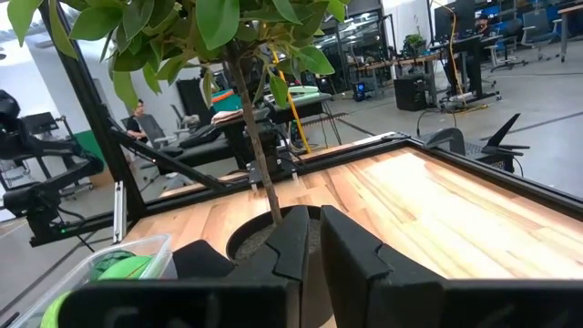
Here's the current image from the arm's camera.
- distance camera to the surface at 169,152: 1152 mm.
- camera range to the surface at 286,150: 821 mm.
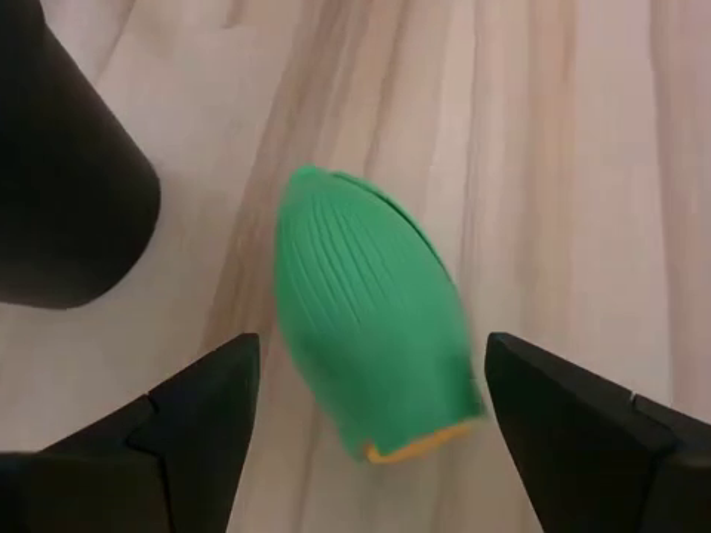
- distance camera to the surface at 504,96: 183 mm.
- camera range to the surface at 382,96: 199 mm.
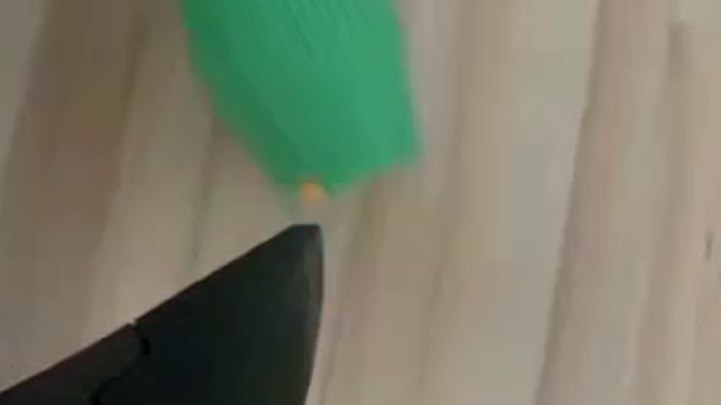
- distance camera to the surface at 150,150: 214 mm.
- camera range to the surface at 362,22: 178 mm.
